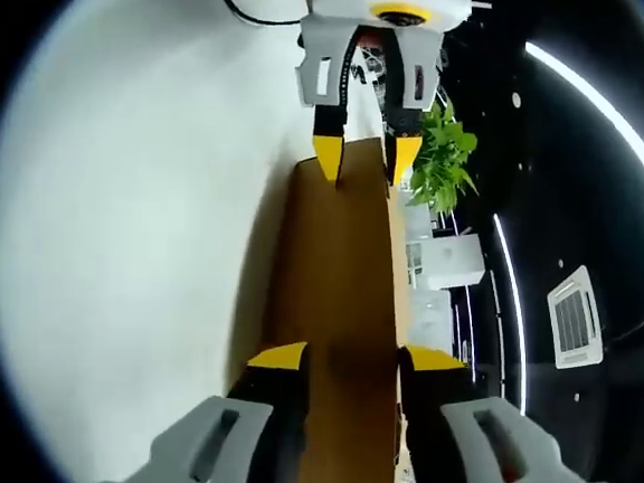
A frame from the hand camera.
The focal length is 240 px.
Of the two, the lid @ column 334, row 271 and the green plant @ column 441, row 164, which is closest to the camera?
the lid
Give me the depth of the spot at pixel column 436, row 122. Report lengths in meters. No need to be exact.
approximately 0.56 meters
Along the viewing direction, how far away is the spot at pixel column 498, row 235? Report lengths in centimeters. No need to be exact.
approximately 346 centimeters
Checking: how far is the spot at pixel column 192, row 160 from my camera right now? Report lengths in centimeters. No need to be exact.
approximately 12 centimeters
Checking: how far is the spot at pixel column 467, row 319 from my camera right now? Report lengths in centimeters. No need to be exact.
approximately 461 centimeters
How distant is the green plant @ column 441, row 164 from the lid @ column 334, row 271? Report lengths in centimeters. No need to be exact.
approximately 61 centimeters
